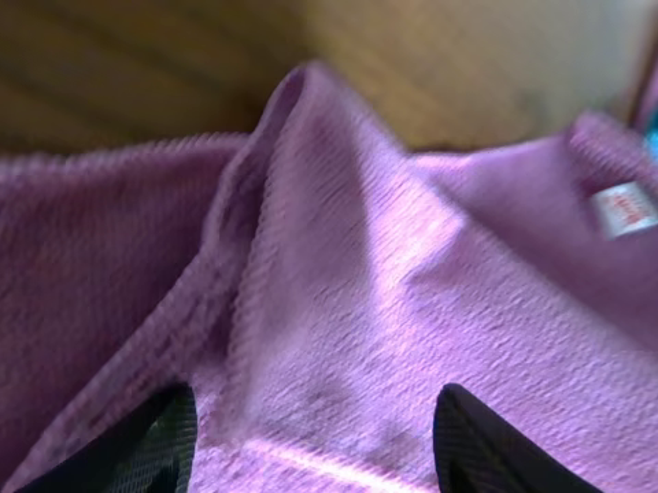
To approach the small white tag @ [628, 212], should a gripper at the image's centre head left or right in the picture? right
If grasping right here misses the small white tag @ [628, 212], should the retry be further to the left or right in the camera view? right
